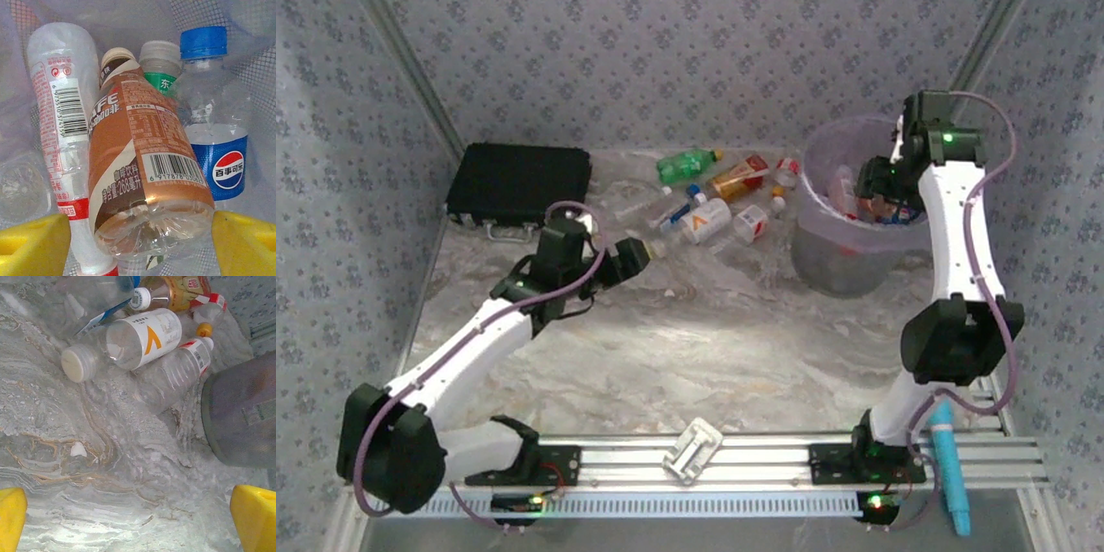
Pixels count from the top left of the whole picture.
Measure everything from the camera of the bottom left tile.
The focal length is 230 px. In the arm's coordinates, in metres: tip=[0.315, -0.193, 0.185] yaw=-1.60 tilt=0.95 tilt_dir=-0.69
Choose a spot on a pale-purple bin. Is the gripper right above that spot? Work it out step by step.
Pale-purple bin: at (259, 414)
Where the gripper would land: (13, 483)
Offset right in the picture ≈ 0.332 m
Offset up in the picture ≈ 0.103 m
Picture right, in the arm's axes = (cos(yaw), sin(yaw)) = (cos(-1.60), sin(-1.60)) = (-0.029, -1.000)
Picture up, in the arm's axes = (-sin(yaw), cos(yaw)) = (1.000, -0.029)
Move = offset right · picture right + offset up · picture up = 0.332 · (-0.029, -1.000) + 0.103 · (1.000, -0.029) = (0.093, -0.335) m
Goal = tip + move = (0.315, -0.193) + (0.093, -0.335) = (0.408, -0.528) m
Length of the move = √(0.093² + (-0.335)²) = 0.348 m
Lined up (within 0.02 m)? 0.348 ≥ 0.02, so no
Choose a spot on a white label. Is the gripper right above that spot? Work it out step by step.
White label: at (164, 331)
Where the gripper would land: (13, 483)
Offset right in the picture ≈ 0.145 m
Offset up in the picture ≈ 0.192 m
Picture right, in the arm's axes = (cos(yaw), sin(yaw)) = (cos(-1.60), sin(-1.60)) = (-0.029, -1.000)
Picture up, in the arm's axes = (-sin(yaw), cos(yaw)) = (1.000, -0.029)
Move = offset right · picture right + offset up · picture up = 0.145 · (-0.029, -1.000) + 0.192 · (1.000, -0.029) = (0.188, -0.151) m
Goal = tip + move = (0.315, -0.193) + (0.188, -0.151) = (0.503, -0.344) m
Length of the move = √(0.188² + (-0.151)²) = 0.241 m
Lined up (within 0.02 m)? 0.241 ≥ 0.02, so no
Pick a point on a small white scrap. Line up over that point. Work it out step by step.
Small white scrap: at (78, 449)
Where the gripper would land: (13, 483)
Offset right in the picture ≈ 0.068 m
Offset up in the picture ≈ 0.038 m
Picture right, in the arm's axes = (cos(yaw), sin(yaw)) = (cos(-1.60), sin(-1.60)) = (-0.029, -1.000)
Picture up, in the arm's axes = (-sin(yaw), cos(yaw)) = (1.000, -0.029)
Move = offset right · picture right + offset up · picture up = 0.068 · (-0.029, -1.000) + 0.038 · (1.000, -0.029) = (0.036, -0.069) m
Goal = tip + move = (0.315, -0.193) + (0.036, -0.069) = (0.351, -0.262) m
Length of the move = √(0.036² + (-0.069)²) = 0.078 m
Lined up already (within 0.02 m)? 0.078 ≥ 0.02, so no
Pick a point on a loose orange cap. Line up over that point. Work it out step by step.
Loose orange cap: at (203, 330)
Where the gripper would land: (13, 483)
Offset right in the picture ≈ 0.299 m
Offset up in the picture ≈ 0.280 m
Picture right, in the arm's axes = (cos(yaw), sin(yaw)) = (cos(-1.60), sin(-1.60)) = (-0.029, -1.000)
Picture up, in the arm's axes = (-sin(yaw), cos(yaw)) = (1.000, -0.029)
Move = offset right · picture right + offset up · picture up = 0.299 · (-0.029, -1.000) + 0.280 · (1.000, -0.029) = (0.271, -0.307) m
Goal = tip + move = (0.315, -0.193) + (0.271, -0.307) = (0.586, -0.500) m
Length of the move = √(0.271² + (-0.307)²) = 0.409 m
Lined up already (within 0.02 m)? 0.409 ≥ 0.02, so no
